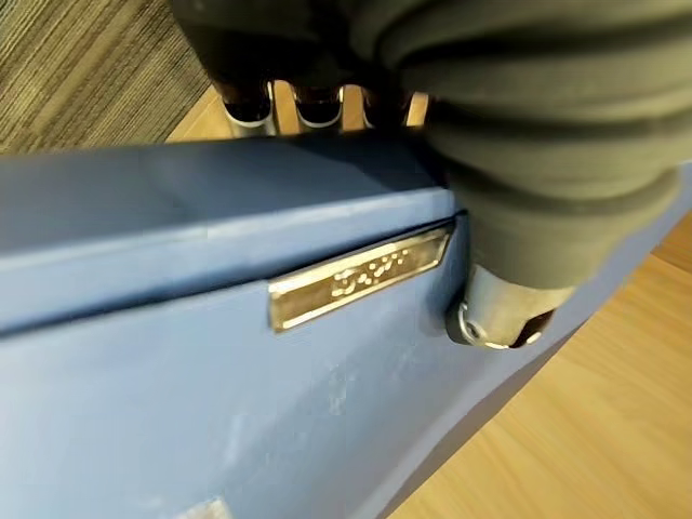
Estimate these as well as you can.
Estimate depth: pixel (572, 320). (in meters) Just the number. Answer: 0.181
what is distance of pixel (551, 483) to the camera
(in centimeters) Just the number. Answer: 42.4
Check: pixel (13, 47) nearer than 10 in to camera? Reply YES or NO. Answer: NO
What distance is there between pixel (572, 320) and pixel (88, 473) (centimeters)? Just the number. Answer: 20.6
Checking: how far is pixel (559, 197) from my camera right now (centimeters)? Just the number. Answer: 6.5
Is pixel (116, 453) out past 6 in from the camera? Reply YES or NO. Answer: NO
